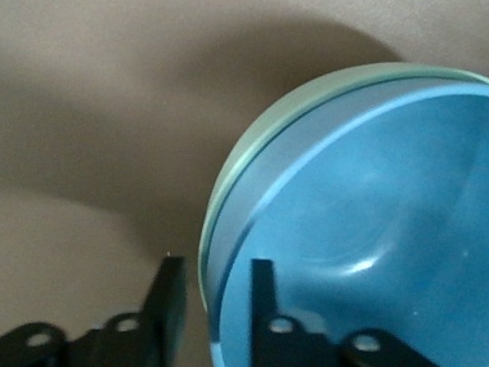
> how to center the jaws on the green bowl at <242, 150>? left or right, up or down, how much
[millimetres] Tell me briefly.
9 mm right and 54 mm up.
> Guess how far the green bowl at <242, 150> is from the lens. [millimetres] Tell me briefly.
I'd say 147 mm.
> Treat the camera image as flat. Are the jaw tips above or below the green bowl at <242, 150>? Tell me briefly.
In the camera image, the jaw tips are below the green bowl at <242, 150>.
